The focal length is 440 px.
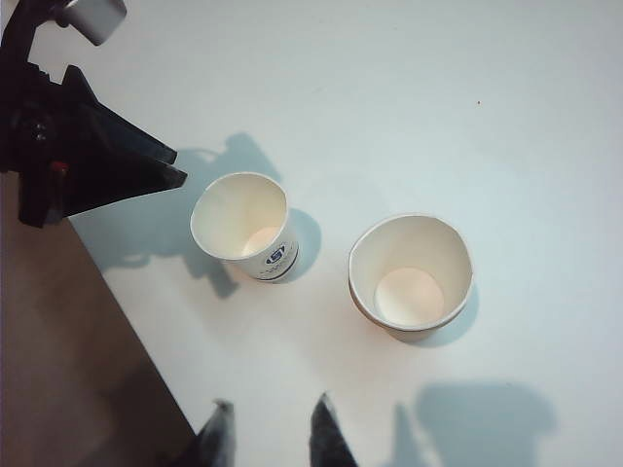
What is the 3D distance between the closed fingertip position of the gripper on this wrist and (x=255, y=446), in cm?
27.6

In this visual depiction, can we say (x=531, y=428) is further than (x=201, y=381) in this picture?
No

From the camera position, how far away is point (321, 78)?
0.47 m

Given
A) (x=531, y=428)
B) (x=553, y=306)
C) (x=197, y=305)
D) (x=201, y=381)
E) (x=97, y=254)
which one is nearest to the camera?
(x=531, y=428)

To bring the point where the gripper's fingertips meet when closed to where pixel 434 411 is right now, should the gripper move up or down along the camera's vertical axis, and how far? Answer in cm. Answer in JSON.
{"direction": "down", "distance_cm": 9.4}

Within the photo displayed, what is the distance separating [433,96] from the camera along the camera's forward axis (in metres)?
0.43

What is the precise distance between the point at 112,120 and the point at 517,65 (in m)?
0.37

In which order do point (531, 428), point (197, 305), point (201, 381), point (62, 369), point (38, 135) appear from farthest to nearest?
point (62, 369) > point (197, 305) > point (201, 381) > point (531, 428) > point (38, 135)

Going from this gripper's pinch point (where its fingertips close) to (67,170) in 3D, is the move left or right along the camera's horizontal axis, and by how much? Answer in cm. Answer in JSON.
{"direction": "left", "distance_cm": 12.6}

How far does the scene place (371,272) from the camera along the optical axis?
32.6cm

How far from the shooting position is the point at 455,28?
465 millimetres

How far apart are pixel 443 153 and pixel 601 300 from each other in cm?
17.4

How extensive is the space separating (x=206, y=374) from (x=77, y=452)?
100.2 cm

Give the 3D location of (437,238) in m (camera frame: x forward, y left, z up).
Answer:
(0.294, -0.080, -0.004)

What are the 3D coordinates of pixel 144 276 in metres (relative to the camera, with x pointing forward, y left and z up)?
(0.417, 0.162, -0.042)

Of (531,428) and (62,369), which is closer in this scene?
(531,428)

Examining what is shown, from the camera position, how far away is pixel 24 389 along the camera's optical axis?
120.5 cm

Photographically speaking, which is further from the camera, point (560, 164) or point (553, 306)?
point (560, 164)

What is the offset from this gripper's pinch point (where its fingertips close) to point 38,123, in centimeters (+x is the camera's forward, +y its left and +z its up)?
(13.3, 13.4, 9.3)

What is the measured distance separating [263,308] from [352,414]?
4.43 inches

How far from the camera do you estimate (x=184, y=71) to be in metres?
0.52

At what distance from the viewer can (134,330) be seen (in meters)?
0.40

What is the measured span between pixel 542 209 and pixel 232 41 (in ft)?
1.26

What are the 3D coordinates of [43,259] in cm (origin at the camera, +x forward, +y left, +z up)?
(136.2, 83.8, -8.3)

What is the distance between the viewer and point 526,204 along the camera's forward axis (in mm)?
374

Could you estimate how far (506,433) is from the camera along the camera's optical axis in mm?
310

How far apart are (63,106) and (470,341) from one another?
12.57 inches
